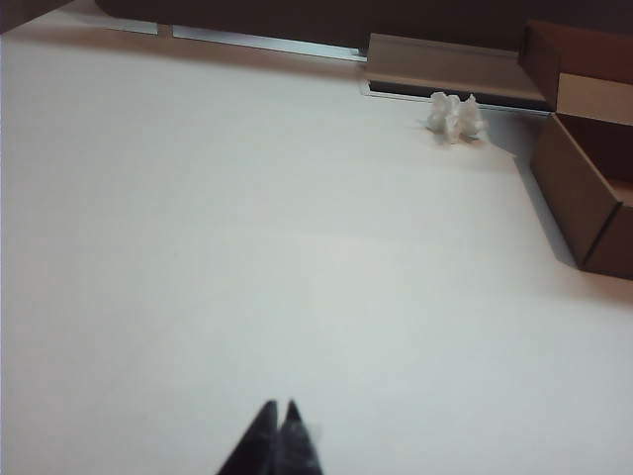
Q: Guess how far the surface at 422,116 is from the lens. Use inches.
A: 22.6
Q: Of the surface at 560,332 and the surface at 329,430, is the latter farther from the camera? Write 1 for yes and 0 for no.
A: 0
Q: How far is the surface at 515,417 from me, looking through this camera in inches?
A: 9.5
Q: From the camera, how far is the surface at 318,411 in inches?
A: 9.1
